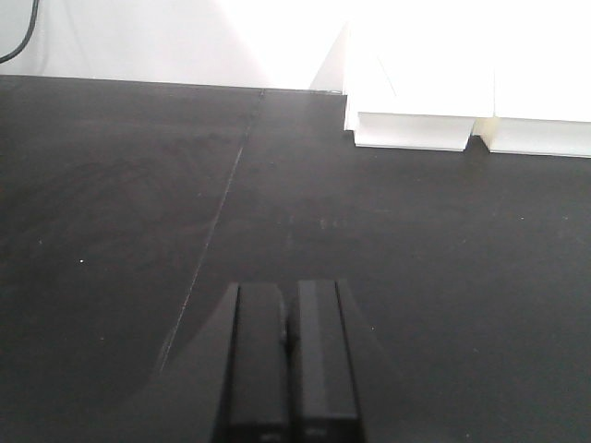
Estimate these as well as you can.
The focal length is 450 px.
How long would a straight line from the surface at (152,112) to the surface at (549,419) be, in cm? Use a full sentence.
The vector from the surface at (152,112) to the surface at (549,419) has a length of 55.6 centimetres.

Checking: how far is the surface at (526,323) from my camera right now, in cm? Tell me briefly.
The depth of the surface at (526,323) is 32.0 centimetres.

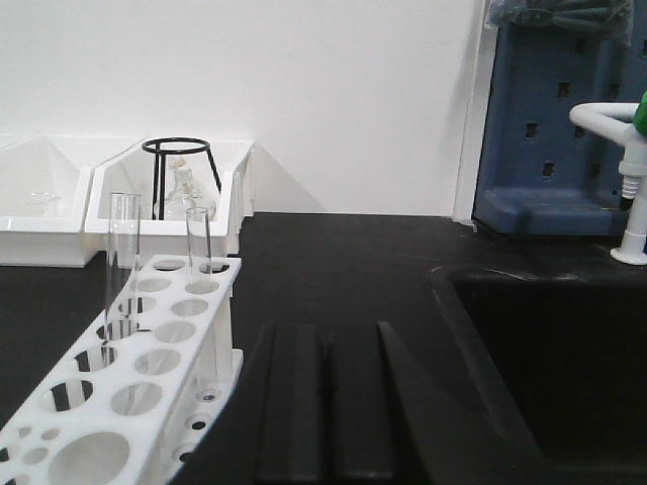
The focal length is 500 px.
How long would a straight line from the surface at (11,362) to the surface at (543,403) be, in cm? Use a full sentence.
The vector from the surface at (11,362) to the surface at (543,403) has a length of 59.9 centimetres.

Checking: how far is the surface at (412,465) from my camera right now, in cm? Tell me briefly.
The depth of the surface at (412,465) is 6.9 centimetres.

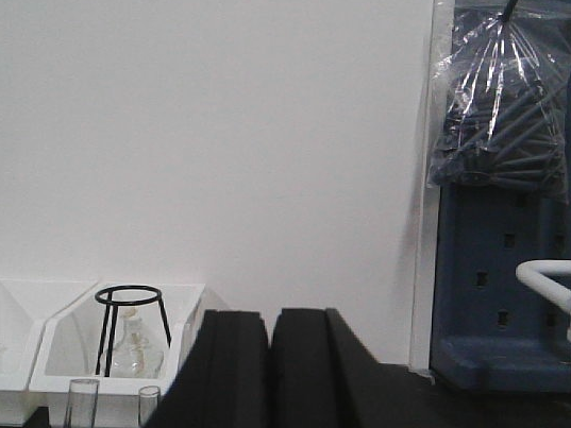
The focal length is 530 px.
How long would a straight line from the surface at (326,151) to the surface at (146,257) be, in cm? Use a full sentence.
The vector from the surface at (326,151) to the surface at (146,257) has a length of 31.1 centimetres.

Checking: how far is the surface at (328,33) from my camera right now, in cm? Tell me briefly.
The depth of the surface at (328,33) is 75.0 centimetres.

